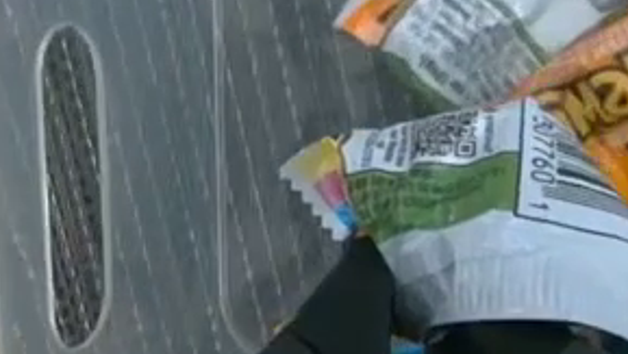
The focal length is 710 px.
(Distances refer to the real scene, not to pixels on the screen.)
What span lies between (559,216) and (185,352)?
133mm

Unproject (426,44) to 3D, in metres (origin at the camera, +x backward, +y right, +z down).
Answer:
(-0.138, 0.022, -0.026)

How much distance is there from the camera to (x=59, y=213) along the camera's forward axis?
0.640ft

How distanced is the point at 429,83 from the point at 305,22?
0.05 metres

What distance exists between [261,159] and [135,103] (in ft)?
0.12

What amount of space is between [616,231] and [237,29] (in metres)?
0.12

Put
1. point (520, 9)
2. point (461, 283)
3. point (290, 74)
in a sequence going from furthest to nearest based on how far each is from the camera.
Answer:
1. point (290, 74)
2. point (520, 9)
3. point (461, 283)

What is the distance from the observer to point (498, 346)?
72mm

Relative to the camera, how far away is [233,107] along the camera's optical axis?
0.18 m

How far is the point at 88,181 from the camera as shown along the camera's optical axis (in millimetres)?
192

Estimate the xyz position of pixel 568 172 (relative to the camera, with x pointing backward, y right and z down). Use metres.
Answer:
(-0.092, 0.033, -0.001)

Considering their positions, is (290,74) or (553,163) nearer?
(553,163)

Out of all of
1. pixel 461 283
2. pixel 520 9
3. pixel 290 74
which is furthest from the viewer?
pixel 290 74

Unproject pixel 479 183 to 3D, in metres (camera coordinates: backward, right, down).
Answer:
(-0.091, 0.022, 0.001)

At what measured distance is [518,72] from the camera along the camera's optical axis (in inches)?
5.24

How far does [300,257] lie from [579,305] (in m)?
0.11

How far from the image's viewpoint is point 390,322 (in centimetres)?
7.9

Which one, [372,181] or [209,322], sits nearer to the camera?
[372,181]

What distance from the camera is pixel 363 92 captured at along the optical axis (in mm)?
175

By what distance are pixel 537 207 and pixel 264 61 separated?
10.6cm

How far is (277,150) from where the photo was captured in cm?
18.1

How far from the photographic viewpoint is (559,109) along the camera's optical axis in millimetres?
123

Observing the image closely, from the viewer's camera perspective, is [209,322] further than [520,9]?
Yes
